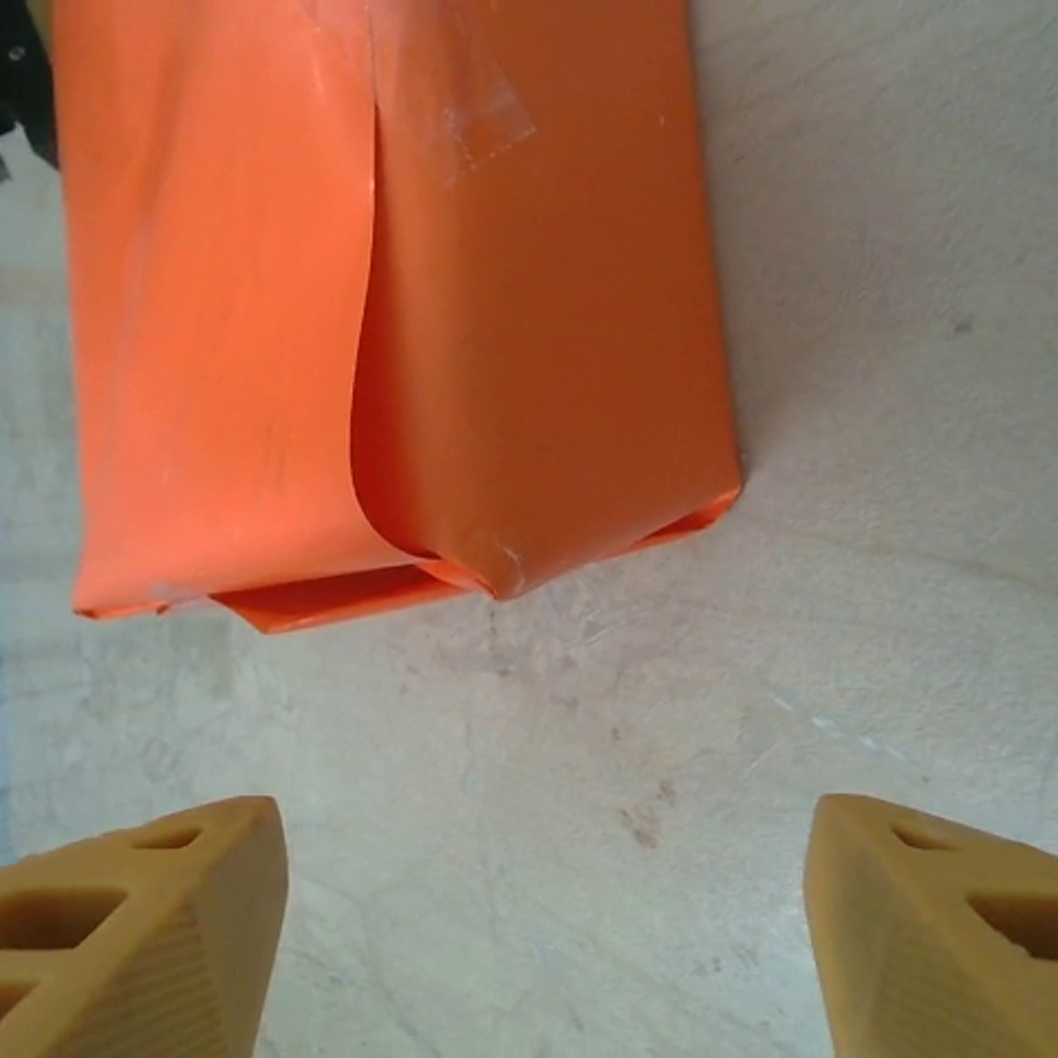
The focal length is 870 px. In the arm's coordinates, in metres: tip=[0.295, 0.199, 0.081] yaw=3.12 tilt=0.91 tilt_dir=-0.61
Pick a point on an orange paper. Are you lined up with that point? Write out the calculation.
Orange paper: pixel (397, 298)
Spot straight below the gripper: (865, 728)
Gap right in the image ~ -0.021 m
Gap up in the image ~ 0.061 m
Image right, in the arm's axes = (cos(yaw), sin(yaw)) = (cos(3.12), sin(3.12)) = (-1.000, 0.022)
Image up, in the arm's axes = (-sin(yaw), cos(yaw)) = (-0.022, -1.000)
Move = gap right * image right + gap up * image up = -0.021 * (-1.000, 0.022) + 0.061 * (-0.022, -1.000) = (0.020, -0.061) m
Goal = tip + move = (0.295, 0.199) + (0.020, -0.061) = (0.315, 0.138) m
Length of the move = sqrt(0.020**2 + (-0.061)**2) = 0.064 m
Lined up (within 0.02 m)? 0.064 >= 0.02, so no
